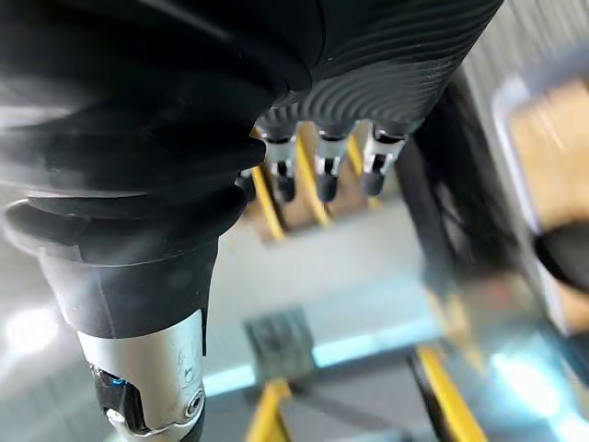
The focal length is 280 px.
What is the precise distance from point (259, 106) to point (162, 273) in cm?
6.3

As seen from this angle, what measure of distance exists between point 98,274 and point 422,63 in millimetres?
112

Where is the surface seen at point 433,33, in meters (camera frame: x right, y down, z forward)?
(0.034, -0.046, 0.064)

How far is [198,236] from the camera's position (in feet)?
0.27

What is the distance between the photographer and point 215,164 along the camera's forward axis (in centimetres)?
6.4

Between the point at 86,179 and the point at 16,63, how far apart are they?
0.02 meters

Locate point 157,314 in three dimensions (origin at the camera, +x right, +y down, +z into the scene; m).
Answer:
(-0.071, 0.045, 0.154)

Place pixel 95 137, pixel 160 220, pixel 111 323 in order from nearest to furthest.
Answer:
1. pixel 95 137
2. pixel 160 220
3. pixel 111 323

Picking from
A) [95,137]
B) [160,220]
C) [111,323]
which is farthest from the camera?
[111,323]

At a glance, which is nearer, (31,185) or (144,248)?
(31,185)

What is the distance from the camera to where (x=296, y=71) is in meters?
0.06

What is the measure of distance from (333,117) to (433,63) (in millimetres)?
38

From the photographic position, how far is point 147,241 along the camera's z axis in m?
0.08

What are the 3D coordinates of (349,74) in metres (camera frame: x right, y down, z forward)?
(0.017, -0.045, 0.078)

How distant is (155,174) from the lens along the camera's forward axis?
5.7 cm

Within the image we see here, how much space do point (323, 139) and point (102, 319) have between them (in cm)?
15.0

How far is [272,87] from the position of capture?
2.39 inches

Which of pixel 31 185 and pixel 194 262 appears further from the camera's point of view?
pixel 194 262

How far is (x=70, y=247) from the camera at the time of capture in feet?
0.23

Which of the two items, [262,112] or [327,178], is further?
[327,178]

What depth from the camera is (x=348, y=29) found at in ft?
0.19

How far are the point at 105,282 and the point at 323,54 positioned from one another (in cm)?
9.2

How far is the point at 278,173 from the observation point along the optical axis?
175mm
